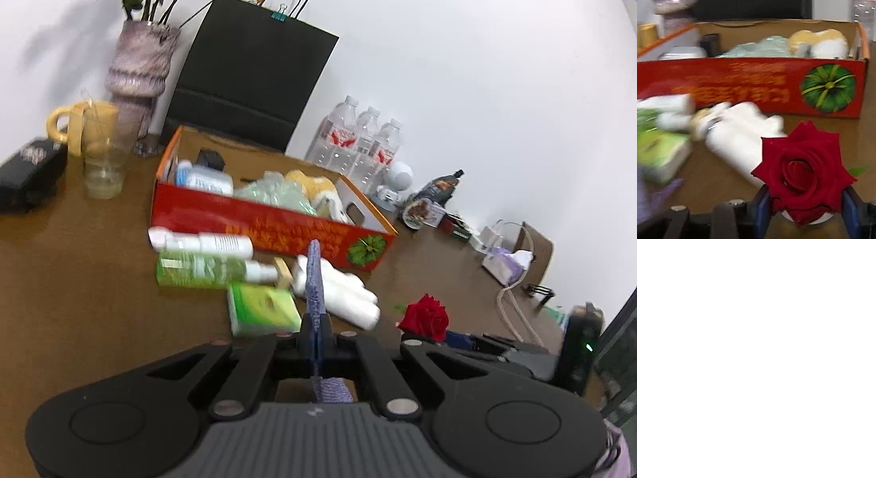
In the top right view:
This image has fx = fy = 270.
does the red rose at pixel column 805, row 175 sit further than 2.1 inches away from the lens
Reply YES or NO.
YES.
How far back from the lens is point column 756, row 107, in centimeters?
31.2 centimeters.
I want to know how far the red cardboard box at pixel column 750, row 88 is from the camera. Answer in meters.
0.299 meters.
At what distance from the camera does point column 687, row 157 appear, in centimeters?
25.6 centimeters.
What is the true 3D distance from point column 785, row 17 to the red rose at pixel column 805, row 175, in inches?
18.0 inches.
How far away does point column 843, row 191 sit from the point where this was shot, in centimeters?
11.4 centimeters.
